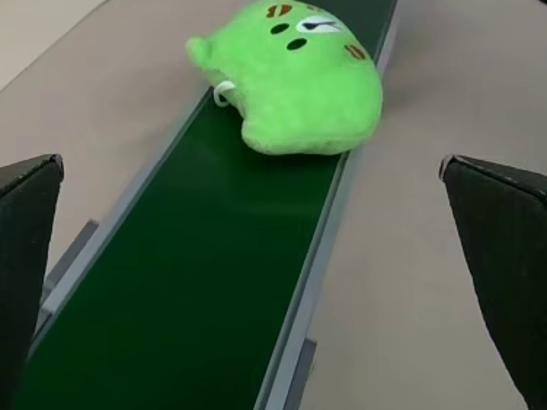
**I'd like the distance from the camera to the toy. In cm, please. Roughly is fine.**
around 25 centimeters

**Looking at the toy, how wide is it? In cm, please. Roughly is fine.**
around 6 centimeters

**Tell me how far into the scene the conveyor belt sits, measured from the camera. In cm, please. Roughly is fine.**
around 20 centimeters

